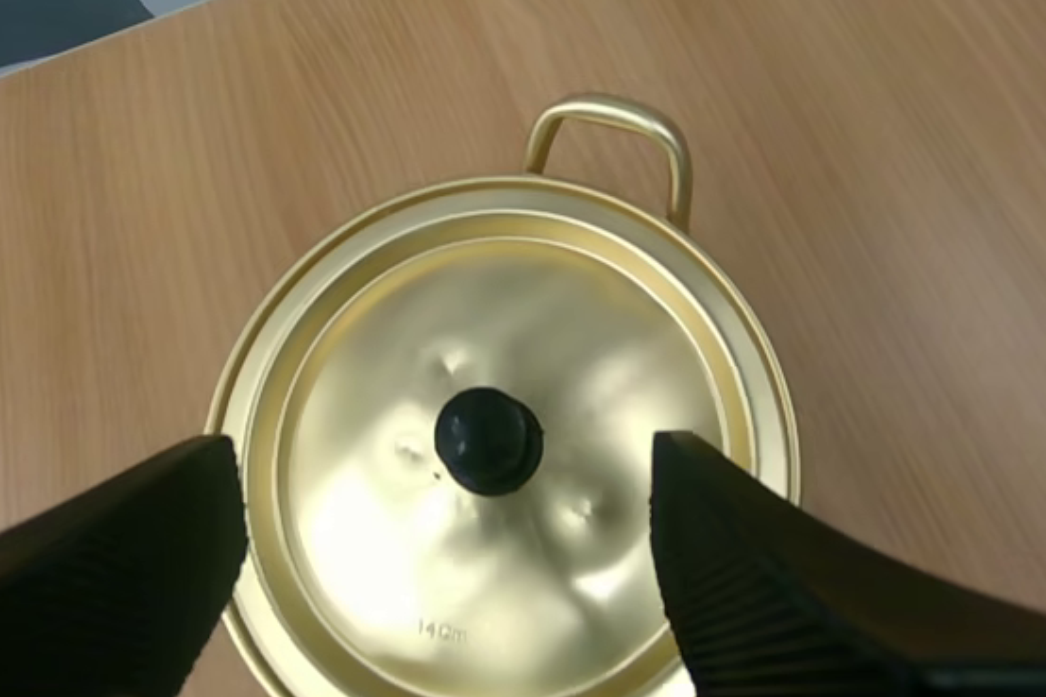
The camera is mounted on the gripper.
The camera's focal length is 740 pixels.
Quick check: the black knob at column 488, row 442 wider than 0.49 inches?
Yes
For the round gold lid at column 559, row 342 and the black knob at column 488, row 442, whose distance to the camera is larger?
round gold lid
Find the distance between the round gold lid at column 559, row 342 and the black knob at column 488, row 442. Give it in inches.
1.9
